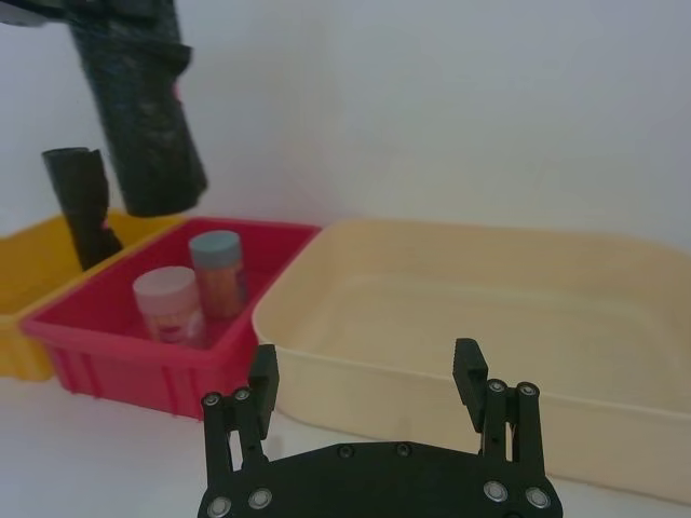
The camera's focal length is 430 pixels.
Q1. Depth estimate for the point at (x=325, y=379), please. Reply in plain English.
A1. About 276 millimeters.

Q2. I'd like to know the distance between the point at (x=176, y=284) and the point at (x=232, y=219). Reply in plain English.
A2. approx 185 millimeters

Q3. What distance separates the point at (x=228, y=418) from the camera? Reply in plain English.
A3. I'd say 142 millimeters.

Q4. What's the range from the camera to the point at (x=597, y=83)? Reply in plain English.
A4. The camera is 381 millimeters from the point at (x=597, y=83).

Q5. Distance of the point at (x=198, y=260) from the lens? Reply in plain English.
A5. It's about 412 millimeters away.

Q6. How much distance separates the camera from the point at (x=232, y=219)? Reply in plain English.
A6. Close to 519 millimeters.

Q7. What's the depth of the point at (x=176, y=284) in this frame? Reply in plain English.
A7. It's 347 millimeters away.

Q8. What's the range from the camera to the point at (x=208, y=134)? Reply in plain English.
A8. I'd estimate 499 millimeters.

